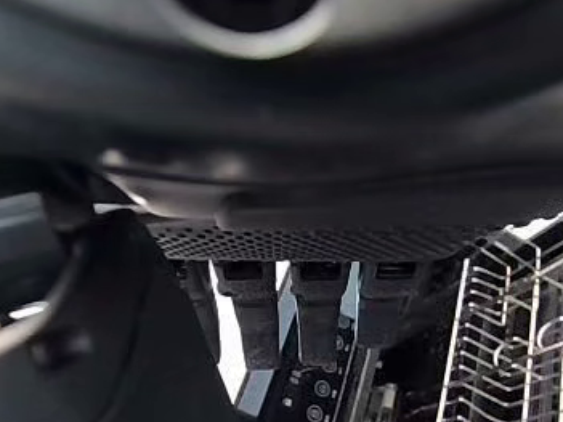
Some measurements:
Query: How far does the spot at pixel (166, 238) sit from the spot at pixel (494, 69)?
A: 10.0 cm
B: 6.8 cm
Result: B
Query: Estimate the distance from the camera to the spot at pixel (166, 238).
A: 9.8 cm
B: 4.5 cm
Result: A
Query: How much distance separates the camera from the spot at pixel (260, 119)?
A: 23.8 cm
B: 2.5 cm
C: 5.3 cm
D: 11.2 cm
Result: C
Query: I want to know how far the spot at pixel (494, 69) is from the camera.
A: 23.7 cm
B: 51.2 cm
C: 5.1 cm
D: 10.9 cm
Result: C
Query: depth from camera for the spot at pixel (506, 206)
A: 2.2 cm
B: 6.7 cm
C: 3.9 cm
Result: B
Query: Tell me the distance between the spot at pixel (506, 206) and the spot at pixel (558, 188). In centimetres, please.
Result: 0.7 cm.
